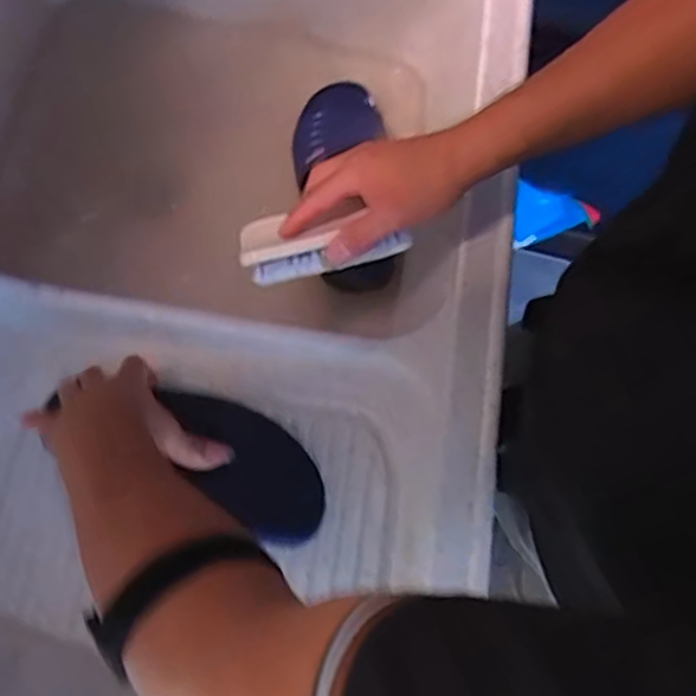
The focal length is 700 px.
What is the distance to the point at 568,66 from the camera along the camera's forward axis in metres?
0.509

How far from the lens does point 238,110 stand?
2.782ft

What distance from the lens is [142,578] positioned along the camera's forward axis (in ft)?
0.948

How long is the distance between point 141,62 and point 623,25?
504 mm

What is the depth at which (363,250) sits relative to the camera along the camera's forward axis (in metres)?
0.544

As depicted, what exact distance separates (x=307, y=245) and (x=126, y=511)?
295 millimetres

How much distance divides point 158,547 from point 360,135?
1.868 feet

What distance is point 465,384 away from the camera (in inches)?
22.83

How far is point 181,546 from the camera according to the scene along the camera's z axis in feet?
0.971

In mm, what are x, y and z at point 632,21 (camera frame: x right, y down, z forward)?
(173, -206, 497)

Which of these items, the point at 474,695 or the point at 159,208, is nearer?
the point at 474,695

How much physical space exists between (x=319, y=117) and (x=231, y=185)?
0.512 ft

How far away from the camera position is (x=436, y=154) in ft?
1.724

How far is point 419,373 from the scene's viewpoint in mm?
589

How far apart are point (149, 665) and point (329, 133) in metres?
0.622

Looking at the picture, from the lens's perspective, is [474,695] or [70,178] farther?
[70,178]

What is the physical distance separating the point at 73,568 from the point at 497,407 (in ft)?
1.187

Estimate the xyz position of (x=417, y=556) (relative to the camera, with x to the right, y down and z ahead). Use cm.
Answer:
(4.6, 15.5, 53.3)

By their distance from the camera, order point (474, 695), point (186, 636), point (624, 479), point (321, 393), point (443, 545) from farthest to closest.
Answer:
point (321, 393), point (443, 545), point (624, 479), point (186, 636), point (474, 695)

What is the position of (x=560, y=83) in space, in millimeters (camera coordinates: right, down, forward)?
(133, -174, 508)

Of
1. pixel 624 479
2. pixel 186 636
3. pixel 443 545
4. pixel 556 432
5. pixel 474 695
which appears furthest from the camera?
pixel 443 545

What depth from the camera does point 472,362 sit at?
585 millimetres

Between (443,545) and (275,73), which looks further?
(275,73)
